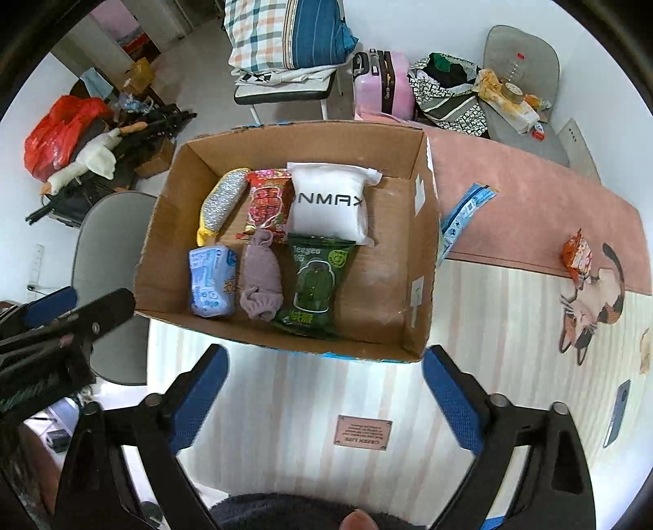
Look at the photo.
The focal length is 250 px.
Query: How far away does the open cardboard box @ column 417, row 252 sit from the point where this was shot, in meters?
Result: Its depth is about 0.277m.
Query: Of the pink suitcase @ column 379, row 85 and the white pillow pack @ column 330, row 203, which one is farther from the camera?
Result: The pink suitcase is further away.
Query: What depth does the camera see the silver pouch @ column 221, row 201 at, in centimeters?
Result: It's about 33.7cm away.
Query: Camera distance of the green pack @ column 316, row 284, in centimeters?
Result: 28.2cm from the camera.
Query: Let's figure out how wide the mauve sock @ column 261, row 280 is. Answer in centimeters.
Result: I'd say 5.3cm.
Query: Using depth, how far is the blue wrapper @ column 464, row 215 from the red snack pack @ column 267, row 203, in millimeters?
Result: About 277mm, straight-line.
